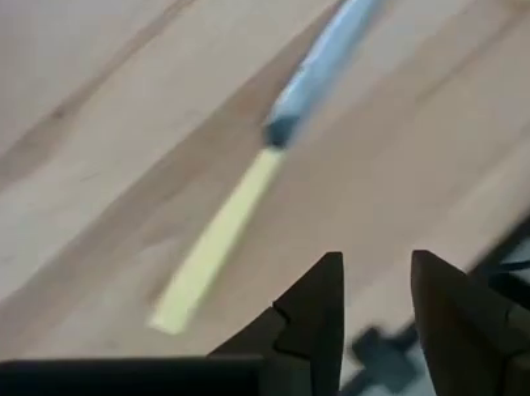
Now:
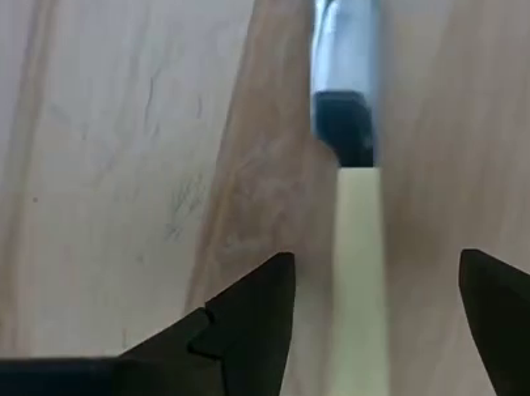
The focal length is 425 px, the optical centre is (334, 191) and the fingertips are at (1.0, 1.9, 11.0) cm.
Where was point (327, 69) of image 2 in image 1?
[289, 100]
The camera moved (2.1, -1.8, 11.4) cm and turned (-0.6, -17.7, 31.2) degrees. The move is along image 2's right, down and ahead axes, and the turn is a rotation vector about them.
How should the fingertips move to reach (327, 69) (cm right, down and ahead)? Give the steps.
Match in image 1: (289, 100)
Lens distortion: small
With the camera's turn undone = (289, 100) rotated by (0.6, 17.7, -31.2) degrees = (373, 97)
Shift in x = 373 − 327 = 46 px
Pixels from centre = 373 − 334 = 39 px
Depth = (focal length × move right − pixels from centre × move ahead) ÷ shift = (425 × 2.1 − 39 × 11.4) ÷ 46 = (892.5 − 444.6) ÷ 46 = 447.9 ÷ 46 = 9.7 cm
Right of the camera = (x − centre x) × depth ÷ focal length = (327 − 334) × 9.7 ÷ 425 = -0.2 cm
Down from the camera = (y − centre y) × depth ÷ focal length = (69 − 191) × 9.7 ÷ 425 = -2.8 cm
From the fingertips = (right, down, depth) − fingertips = (-0.2, -2.8, 9.7) − (1.0, 1.9, 11.0) = (-1.2, -4.7, -1.3) cm
Between the fingers? no
